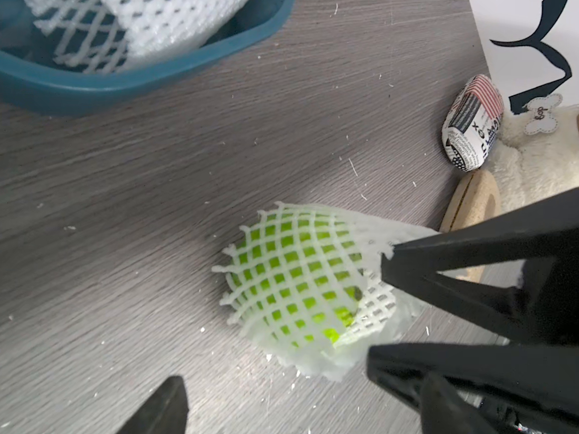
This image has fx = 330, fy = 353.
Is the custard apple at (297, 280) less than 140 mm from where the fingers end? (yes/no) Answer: Yes
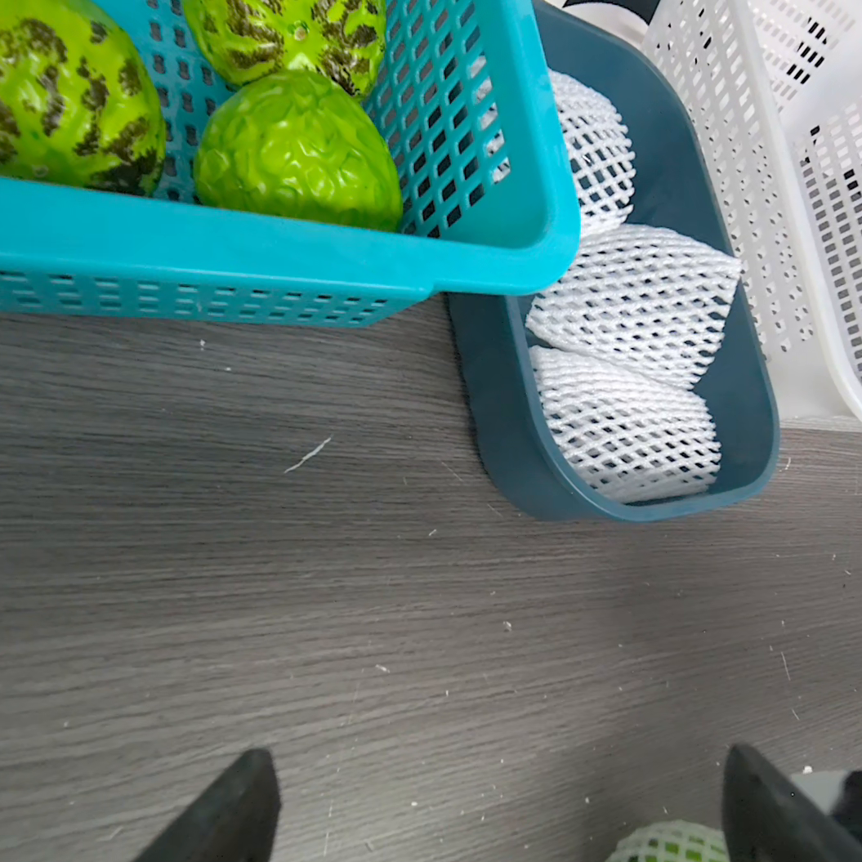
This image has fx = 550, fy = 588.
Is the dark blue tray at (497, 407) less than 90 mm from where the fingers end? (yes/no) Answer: No
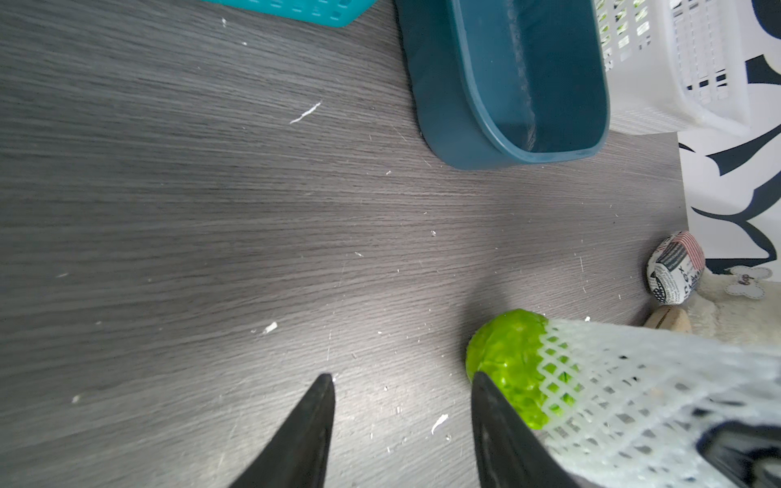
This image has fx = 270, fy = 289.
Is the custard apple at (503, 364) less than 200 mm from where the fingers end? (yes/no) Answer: Yes
